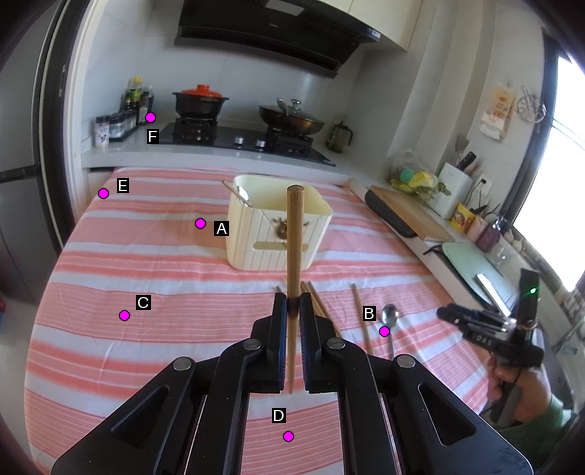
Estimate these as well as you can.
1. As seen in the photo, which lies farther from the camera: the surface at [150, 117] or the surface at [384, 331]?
the surface at [150, 117]
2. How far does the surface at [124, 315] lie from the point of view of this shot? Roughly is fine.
~9 inches
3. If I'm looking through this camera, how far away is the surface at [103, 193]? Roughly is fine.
~17 inches
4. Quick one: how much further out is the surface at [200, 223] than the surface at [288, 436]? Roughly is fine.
~10 inches
